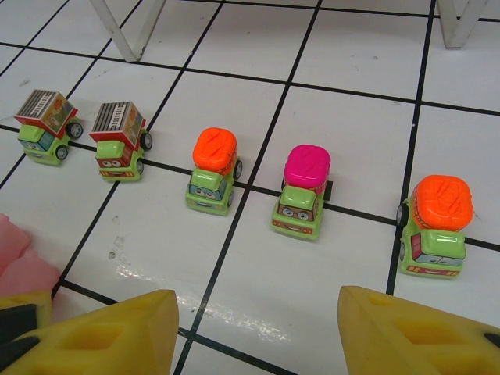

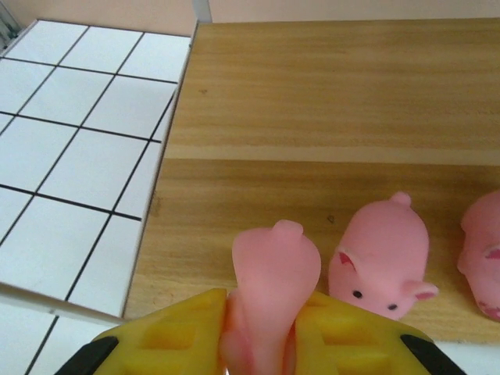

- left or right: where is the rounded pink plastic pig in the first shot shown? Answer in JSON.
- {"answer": "left"}
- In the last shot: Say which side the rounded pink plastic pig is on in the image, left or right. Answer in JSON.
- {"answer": "right"}
